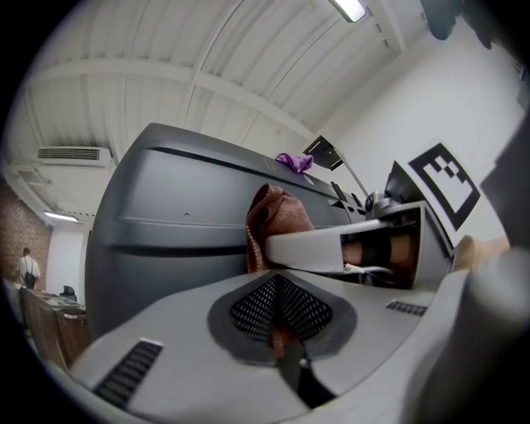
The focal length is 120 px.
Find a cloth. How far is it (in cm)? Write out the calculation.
Pixel: (273, 219)
Opposite edges: (246, 245), (297, 198)
Size in the image = sqrt((297 - 246)^2 + (245 - 198)^2) = 69 px
Actual size: about 7.2 cm
Depth = focal length * actual size / size in the image = 120 * 7.2 / 69 = 12.5 cm
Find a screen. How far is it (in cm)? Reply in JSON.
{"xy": [166, 224], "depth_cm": 10.6}
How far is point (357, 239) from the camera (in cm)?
7.3
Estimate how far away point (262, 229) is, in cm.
12.2
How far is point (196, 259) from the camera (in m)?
0.11
